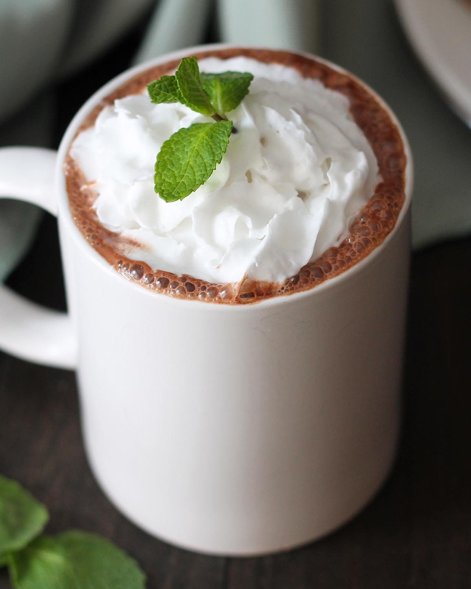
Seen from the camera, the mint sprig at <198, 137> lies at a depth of 28.2 centimeters.
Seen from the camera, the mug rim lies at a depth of 27.3 centimeters.
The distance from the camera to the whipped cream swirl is 28.5 centimeters.
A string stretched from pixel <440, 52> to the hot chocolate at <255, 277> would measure 13.0 centimeters.
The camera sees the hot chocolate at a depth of 27.4 centimeters.
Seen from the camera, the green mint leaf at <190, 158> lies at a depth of 27.2 centimeters.
